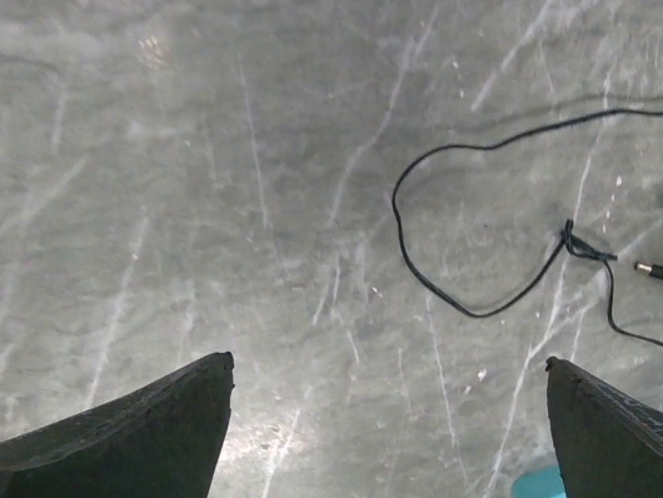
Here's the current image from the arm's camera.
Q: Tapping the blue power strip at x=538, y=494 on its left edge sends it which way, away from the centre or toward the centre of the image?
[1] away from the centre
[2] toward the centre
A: [1]
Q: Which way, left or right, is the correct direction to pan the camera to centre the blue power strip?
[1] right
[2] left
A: [1]
